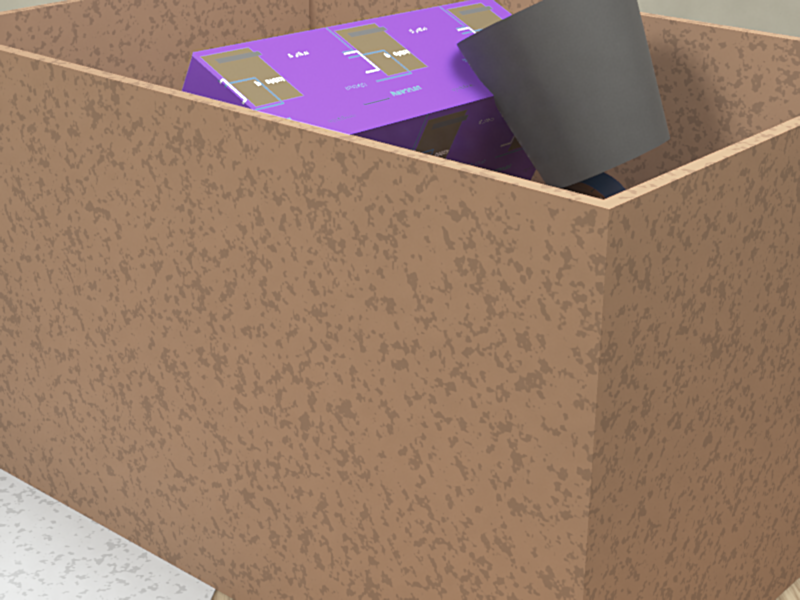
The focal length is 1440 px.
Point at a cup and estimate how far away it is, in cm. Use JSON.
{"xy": [572, 85], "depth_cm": 61.7}
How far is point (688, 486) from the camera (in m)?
0.53
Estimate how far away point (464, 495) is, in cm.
51.0
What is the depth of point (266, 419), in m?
0.57
